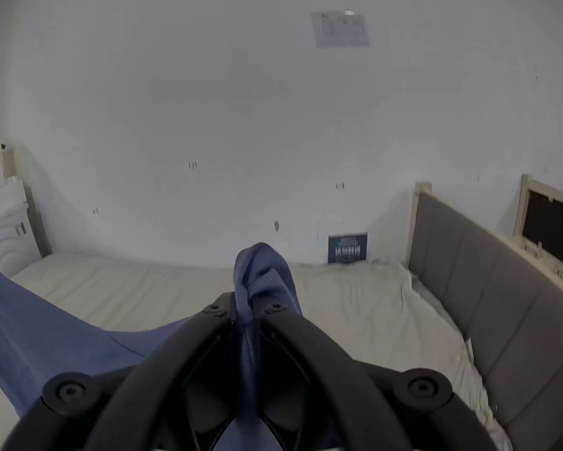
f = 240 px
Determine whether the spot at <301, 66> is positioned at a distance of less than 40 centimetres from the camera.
Nope

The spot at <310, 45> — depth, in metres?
The camera is 0.758 metres from the spot at <310, 45>.

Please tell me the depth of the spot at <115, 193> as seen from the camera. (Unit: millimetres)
Roughly 1010 millimetres.

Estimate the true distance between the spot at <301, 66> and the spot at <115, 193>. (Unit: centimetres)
roughly 106.1 centimetres

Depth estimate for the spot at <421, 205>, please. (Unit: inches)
Somewhere near 33.9 inches.

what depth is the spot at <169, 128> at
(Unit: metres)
Depth: 0.890 metres.

